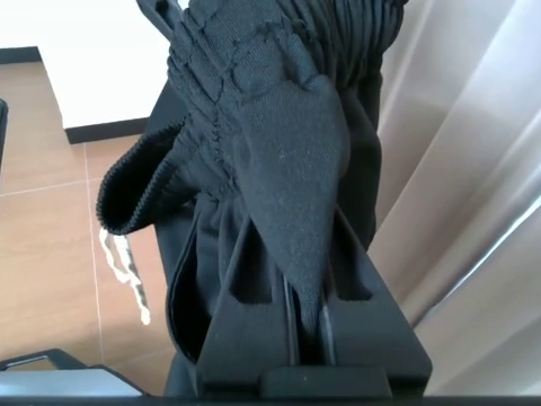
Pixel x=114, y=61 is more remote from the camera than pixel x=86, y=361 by 0.426 metres.
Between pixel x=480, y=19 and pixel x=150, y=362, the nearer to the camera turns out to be pixel x=480, y=19.
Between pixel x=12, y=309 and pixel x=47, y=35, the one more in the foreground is pixel x=12, y=309.
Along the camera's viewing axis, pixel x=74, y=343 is 1.022 metres out.
